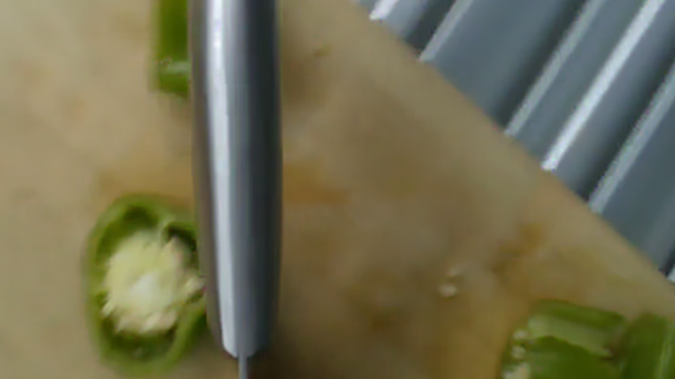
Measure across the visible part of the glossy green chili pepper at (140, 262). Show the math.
Real size ≈ 5.5 cm
Edge pixels: (134, 195), (152, 374)
Apparent size = √((152 − 134)² + (374 − 195)²) = 180 px
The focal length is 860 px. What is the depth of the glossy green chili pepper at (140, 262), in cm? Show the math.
Distance from the camera = focal length × real size / apparent size = 860 × 5.5 / 180 = 26.3 cm
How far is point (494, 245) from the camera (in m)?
0.276
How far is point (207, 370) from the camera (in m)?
0.267
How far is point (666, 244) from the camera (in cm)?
29.9
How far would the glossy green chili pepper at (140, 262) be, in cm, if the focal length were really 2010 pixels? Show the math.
Distance from the camera = focal length × real size / apparent size = 2010 × 5.5 / 180 = 61.4 cm
